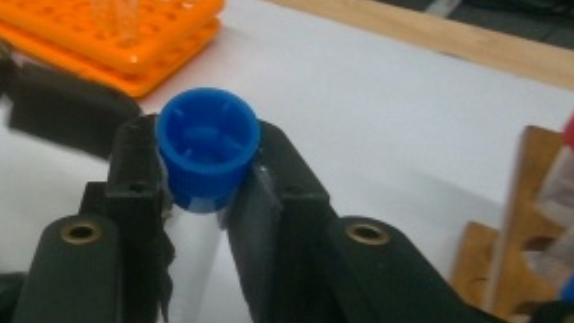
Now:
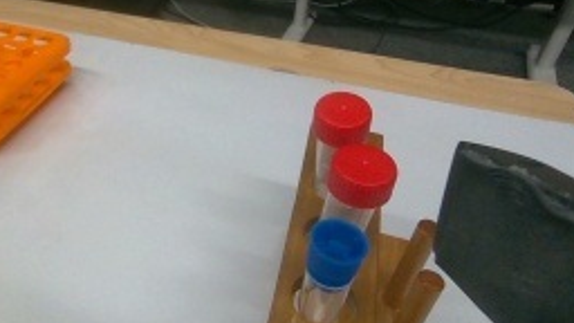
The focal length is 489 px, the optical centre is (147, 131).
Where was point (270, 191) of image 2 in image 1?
[435, 191]
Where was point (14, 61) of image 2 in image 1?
[167, 13]
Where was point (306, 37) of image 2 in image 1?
[449, 18]
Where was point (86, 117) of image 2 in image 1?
[232, 80]
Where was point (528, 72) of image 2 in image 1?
out of view
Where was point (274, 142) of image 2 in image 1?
[443, 136]
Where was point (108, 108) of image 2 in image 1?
[256, 73]
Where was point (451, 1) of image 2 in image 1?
out of view
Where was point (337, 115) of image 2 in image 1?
out of view
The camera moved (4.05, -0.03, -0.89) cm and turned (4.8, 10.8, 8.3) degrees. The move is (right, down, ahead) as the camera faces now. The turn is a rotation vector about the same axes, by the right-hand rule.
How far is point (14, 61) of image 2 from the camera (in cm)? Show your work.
Match in image 1: (167, 13)
Lens distortion: small
Without the rotation = (167, 13) rotated by (-4.8, -10.8, -8.3) degrees = (61, 59)
Disparity in x = 61 - 14 = 47 px
Pixels from centre = 61 - 147 = -86 px
Depth = (focal length * move right - pixels from centre * move ahead) / disparity = (489 * 4.05 - (-86) * (-0.89)) / 47 = (1980.45 - 76.54) / 47 = 1903.91 / 47 = 40.5 cm
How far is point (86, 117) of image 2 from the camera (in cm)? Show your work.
Match in image 1: (232, 80)
Lens distortion: small
Without the rotation = (232, 80) rotated by (-4.8, -10.8, -8.3) degrees = (134, 117)
Disparity in x = 134 - 86 = 48 px
Pixels from centre = 134 - 147 = -13 px
Depth = (focal length * move right - pixels from centre * move ahead) / disparity = (489 * 4.05 - (-13) * (-0.89)) / 48 = (1980.45 - 11.57) / 48 = 1968.88 / 48 = 41.0 cm
